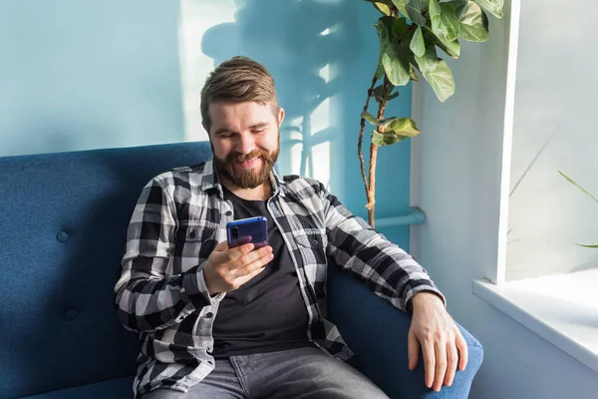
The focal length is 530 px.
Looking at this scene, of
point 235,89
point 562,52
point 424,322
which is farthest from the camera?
point 562,52

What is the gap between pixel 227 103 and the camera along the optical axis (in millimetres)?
1296

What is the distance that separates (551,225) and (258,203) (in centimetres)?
94

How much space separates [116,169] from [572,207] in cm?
137

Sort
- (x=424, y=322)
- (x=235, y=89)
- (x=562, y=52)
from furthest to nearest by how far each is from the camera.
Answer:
(x=562, y=52) > (x=235, y=89) > (x=424, y=322)

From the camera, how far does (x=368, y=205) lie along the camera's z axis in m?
1.75

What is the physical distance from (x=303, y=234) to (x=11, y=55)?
3.18 ft

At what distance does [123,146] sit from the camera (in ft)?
5.47

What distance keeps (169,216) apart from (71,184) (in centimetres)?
29

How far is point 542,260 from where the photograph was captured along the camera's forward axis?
168 centimetres

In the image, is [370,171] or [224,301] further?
[370,171]

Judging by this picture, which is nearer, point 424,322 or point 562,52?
point 424,322

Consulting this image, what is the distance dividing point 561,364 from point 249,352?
795 millimetres

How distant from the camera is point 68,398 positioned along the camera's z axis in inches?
49.4

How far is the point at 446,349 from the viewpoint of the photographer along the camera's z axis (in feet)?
3.44

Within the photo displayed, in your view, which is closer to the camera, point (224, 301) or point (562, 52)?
point (224, 301)

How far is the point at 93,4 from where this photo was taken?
5.08 ft

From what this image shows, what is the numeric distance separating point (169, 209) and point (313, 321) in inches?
18.0

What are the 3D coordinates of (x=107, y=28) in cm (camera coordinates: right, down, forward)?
(-57, -51, 157)

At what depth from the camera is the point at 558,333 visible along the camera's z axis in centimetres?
132

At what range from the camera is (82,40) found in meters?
1.56

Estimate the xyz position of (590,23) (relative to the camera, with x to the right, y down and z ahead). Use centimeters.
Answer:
(85, -51, 154)

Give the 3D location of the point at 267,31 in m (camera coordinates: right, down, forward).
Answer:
(-0.10, -0.55, 1.74)
